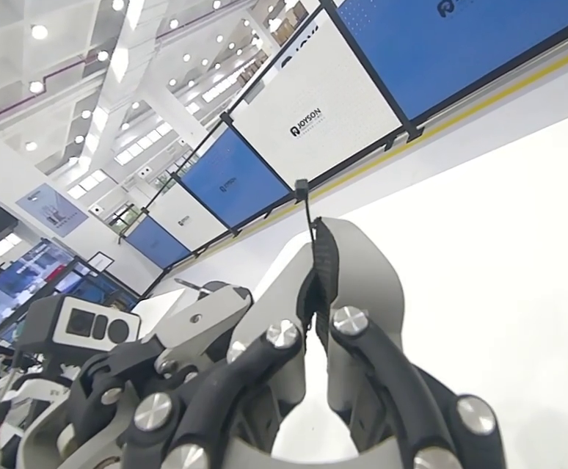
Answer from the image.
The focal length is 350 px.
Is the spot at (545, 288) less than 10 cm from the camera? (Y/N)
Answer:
N.
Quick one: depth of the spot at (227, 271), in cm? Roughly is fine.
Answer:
Somewhere near 325 cm.
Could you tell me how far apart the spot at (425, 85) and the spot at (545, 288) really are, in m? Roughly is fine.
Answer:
Approximately 2.28 m.
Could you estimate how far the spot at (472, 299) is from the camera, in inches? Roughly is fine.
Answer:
Roughly 11 in from the viewpoint.
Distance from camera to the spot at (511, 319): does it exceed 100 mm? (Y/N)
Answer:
Y.
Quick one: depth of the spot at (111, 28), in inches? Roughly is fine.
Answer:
About 247 in from the camera.
